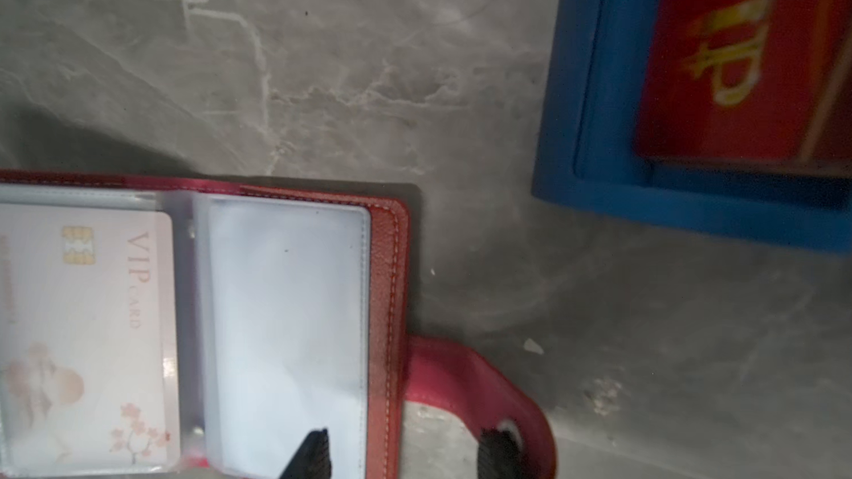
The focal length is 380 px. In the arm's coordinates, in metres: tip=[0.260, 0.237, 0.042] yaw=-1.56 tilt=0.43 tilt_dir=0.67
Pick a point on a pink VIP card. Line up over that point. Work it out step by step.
Pink VIP card: at (82, 332)
Going straight down, the gripper lands at: (419, 391)
Gap right in the image: about -0.103 m
Gap up in the image: about 0.016 m
Image right, in the arm's axes = (cos(yaw), sin(yaw)) = (cos(-1.56), sin(-1.56)) = (0.011, -1.000)
Image up, in the arm's axes = (-sin(yaw), cos(yaw)) = (1.000, 0.011)
Move = gap right * image right + gap up * image up = -0.103 * (0.011, -1.000) + 0.016 * (1.000, 0.011) = (0.015, 0.103) m
Target = tip + move = (0.260, 0.237) + (0.015, 0.103) = (0.275, 0.340) m
Length of the move = sqrt(0.015^2 + 0.103^2) = 0.104 m
Already lined up (within 0.02 m)? 0.104 >= 0.02, so no
